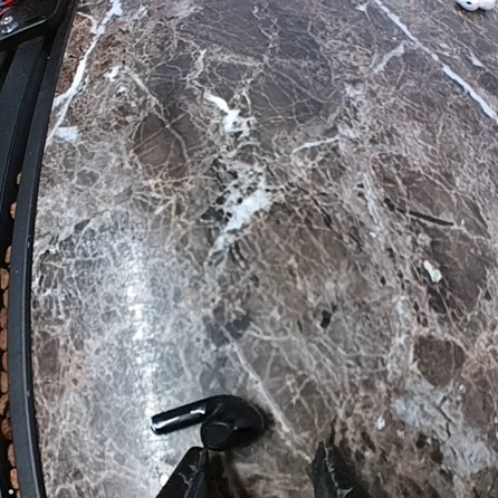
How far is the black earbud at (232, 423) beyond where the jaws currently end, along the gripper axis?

0.6 centimetres.

